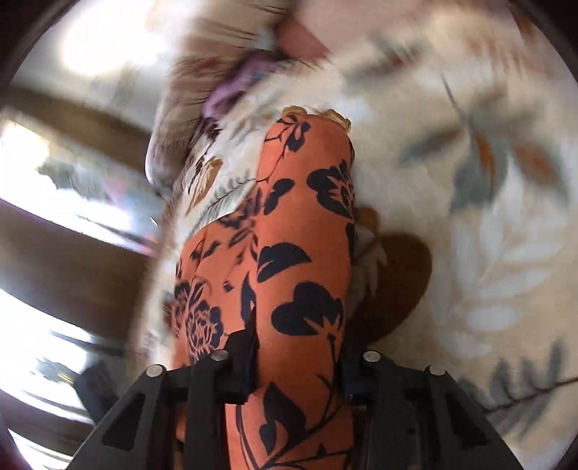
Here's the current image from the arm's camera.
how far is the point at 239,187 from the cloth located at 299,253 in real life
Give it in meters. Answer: 0.278 meters
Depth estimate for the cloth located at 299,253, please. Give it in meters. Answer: 0.097 meters
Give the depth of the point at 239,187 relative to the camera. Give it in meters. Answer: 0.339 meters
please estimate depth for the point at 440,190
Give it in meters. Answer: 0.129 meters
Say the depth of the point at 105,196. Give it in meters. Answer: 0.747 meters
